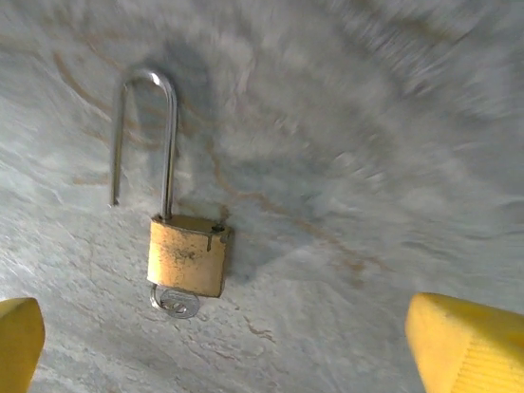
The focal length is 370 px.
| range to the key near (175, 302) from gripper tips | 7 cm. |
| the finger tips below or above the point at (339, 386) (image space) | Above. |
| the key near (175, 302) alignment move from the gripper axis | 2 cm left, 4 cm down. |
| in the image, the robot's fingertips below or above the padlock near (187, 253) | Below. |
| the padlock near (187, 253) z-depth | 13 cm. |
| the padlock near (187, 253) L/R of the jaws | Left. |
